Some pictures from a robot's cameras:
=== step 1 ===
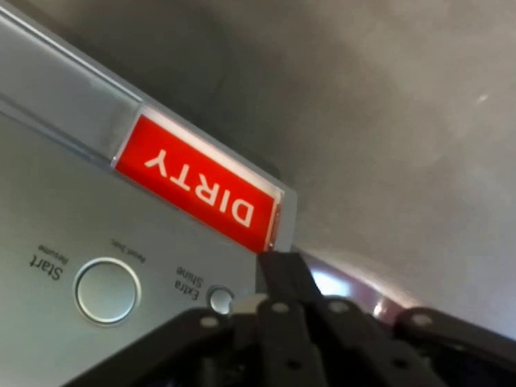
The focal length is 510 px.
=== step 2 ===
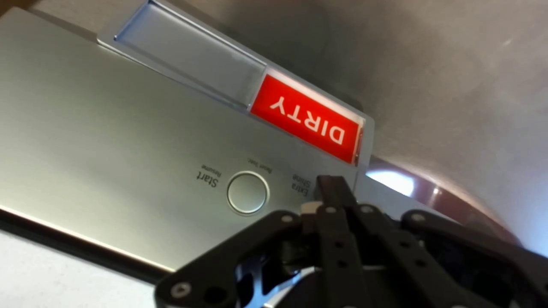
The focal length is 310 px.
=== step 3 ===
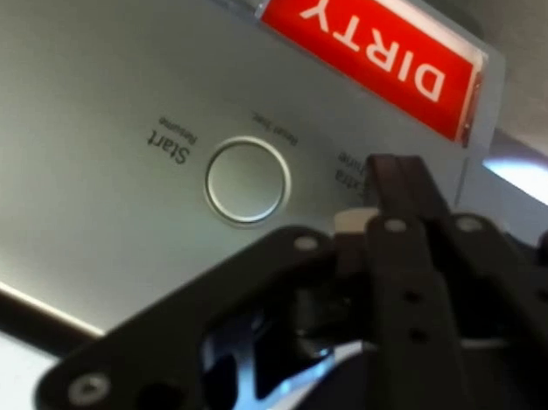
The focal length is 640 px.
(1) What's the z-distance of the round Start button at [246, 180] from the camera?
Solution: 16.6 cm.
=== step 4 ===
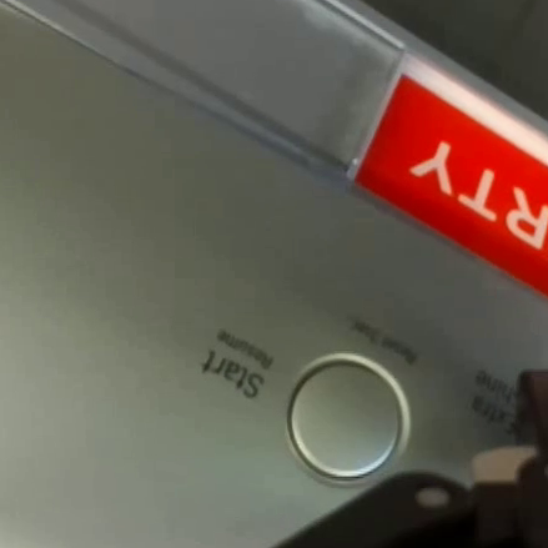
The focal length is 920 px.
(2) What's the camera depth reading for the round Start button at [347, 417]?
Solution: 16.4 cm.
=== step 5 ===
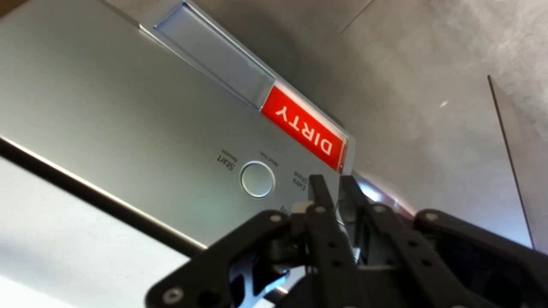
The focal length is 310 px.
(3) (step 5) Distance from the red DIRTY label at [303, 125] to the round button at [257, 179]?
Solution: 7.2 cm.
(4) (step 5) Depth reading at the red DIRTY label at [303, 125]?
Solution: 24.0 cm.
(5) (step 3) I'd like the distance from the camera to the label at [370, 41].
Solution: 21.0 cm.
